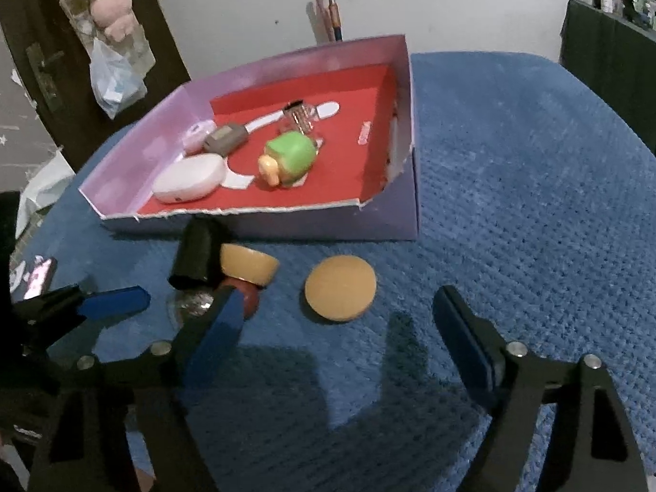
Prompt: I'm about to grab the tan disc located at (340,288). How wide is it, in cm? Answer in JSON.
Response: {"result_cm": 3.8}

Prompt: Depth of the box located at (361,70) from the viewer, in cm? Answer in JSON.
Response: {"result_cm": 30.4}

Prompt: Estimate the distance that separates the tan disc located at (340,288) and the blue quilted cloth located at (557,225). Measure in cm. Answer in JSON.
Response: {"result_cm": 14.6}

